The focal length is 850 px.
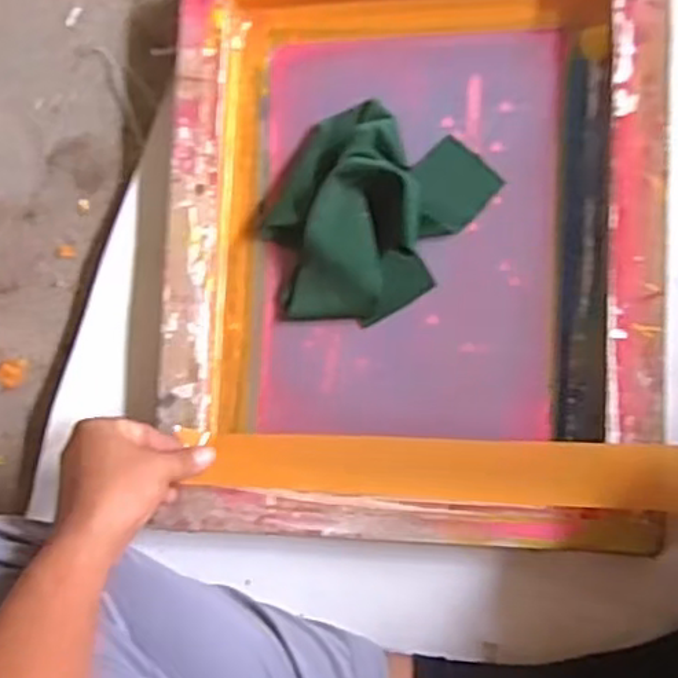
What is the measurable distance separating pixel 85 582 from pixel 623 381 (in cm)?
40.1

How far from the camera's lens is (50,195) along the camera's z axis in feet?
2.487

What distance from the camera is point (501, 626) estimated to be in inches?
24.92

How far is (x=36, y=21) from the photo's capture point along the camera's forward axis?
2.616 feet

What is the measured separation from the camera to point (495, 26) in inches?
28.55

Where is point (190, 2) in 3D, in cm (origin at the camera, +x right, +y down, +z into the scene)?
(-12.4, -27.0, 73.0)

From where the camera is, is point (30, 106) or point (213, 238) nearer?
point (213, 238)

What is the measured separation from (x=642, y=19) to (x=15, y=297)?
1.776 feet

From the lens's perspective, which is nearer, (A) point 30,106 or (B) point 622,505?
(B) point 622,505

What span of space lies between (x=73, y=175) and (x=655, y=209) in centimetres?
47.2

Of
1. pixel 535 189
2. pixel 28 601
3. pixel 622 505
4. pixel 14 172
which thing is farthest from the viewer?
pixel 14 172

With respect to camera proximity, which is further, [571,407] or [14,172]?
[14,172]

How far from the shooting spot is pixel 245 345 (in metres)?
0.697

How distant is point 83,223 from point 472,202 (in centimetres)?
33.0

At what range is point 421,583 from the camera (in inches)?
25.54

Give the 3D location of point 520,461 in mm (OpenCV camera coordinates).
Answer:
(132, 92, 632)

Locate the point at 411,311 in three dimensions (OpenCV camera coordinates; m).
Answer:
(0.055, -0.019, 0.685)

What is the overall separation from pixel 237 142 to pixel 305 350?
184 mm

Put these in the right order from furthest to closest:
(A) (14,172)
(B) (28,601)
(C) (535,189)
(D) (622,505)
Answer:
(A) (14,172) > (C) (535,189) > (D) (622,505) > (B) (28,601)

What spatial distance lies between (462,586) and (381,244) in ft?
0.891

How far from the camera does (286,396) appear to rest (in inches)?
27.09

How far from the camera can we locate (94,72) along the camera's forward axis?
78.1cm

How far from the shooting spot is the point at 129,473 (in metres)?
0.567
